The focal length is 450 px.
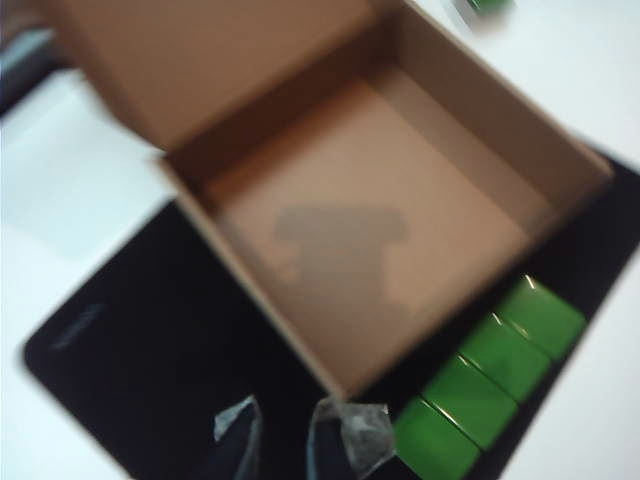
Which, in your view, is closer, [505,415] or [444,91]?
[505,415]

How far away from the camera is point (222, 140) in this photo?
307mm

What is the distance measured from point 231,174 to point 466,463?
0.244 m

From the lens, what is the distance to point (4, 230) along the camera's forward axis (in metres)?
0.335

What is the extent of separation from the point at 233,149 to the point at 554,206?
0.232 metres

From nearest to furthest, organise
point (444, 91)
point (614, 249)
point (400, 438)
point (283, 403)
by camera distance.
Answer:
point (400, 438) → point (283, 403) → point (614, 249) → point (444, 91)

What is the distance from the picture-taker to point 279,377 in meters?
0.290

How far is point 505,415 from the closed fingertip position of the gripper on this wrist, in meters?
0.203

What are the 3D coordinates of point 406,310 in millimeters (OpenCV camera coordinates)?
(52, 46, 300)

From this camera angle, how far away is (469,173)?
1.102 ft

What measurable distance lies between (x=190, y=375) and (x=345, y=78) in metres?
0.239

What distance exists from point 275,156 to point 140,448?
0.706 ft

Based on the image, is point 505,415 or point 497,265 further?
point 497,265

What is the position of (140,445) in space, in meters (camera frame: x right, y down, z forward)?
(-0.115, 0.125, 0.279)

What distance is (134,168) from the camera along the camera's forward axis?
351 millimetres

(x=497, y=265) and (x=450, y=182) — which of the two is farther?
(x=450, y=182)

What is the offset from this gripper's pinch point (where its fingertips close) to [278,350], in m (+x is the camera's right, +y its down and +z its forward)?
(-0.023, 0.033, 0.201)

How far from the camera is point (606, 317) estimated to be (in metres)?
0.299

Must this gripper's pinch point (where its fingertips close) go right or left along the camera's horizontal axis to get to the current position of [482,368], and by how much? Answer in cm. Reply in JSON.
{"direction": "right", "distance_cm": 9.9}

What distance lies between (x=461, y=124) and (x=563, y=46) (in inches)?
4.78

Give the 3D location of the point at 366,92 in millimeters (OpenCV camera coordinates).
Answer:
(30, -119, 363)

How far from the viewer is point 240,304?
308 millimetres

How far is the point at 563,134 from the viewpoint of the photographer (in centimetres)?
27.6

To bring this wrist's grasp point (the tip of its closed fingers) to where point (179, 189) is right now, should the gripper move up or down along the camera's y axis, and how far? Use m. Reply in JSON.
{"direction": "up", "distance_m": 0.069}

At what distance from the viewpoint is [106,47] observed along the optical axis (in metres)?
0.259

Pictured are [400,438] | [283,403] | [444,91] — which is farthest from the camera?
[444,91]

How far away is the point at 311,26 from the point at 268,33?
2.8cm
